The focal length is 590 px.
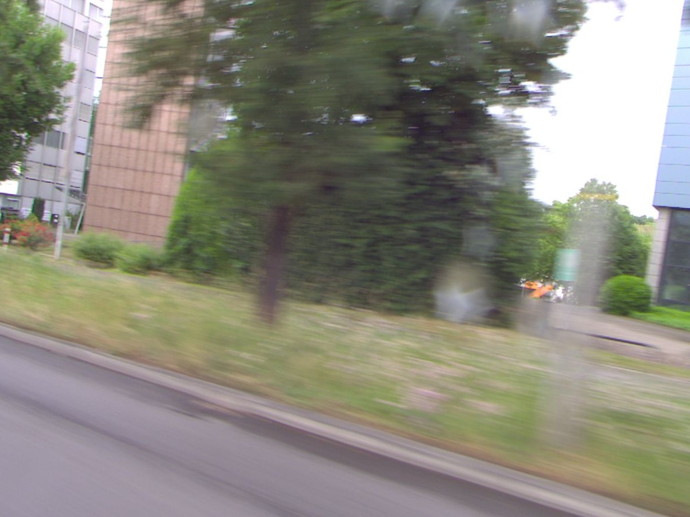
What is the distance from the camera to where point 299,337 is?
21.1 ft

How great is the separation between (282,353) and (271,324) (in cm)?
113

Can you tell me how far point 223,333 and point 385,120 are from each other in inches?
122

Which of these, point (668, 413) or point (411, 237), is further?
point (411, 237)

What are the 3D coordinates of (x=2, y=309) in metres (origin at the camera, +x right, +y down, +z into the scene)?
(-5.02, 0.72, 8.97)

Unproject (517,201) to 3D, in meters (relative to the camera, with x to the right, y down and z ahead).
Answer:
(3.78, -1.19, 12.83)

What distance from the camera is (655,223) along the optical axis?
3533 cm

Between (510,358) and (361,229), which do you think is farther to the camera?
(361,229)

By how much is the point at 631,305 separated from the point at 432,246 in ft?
54.9

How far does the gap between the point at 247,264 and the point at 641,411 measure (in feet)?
39.8

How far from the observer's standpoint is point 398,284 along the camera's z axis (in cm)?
1372

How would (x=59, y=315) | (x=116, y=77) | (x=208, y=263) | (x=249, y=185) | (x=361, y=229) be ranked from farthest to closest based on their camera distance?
(x=208, y=263)
(x=361, y=229)
(x=59, y=315)
(x=116, y=77)
(x=249, y=185)

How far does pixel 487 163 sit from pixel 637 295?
16.7m

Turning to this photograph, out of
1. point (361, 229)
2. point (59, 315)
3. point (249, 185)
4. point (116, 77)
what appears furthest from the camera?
point (361, 229)

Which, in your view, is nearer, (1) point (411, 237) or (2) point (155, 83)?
(2) point (155, 83)

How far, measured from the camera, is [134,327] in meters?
8.52

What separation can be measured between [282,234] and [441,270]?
6317 millimetres

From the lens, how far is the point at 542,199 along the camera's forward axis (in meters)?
13.2

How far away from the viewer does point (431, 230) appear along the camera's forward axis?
513 inches

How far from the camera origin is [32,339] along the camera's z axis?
7.72 metres

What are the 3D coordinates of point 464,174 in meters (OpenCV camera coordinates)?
(2.58, -1.75, 12.73)

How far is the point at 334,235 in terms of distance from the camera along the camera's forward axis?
555 inches

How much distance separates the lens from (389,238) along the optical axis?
1357 cm
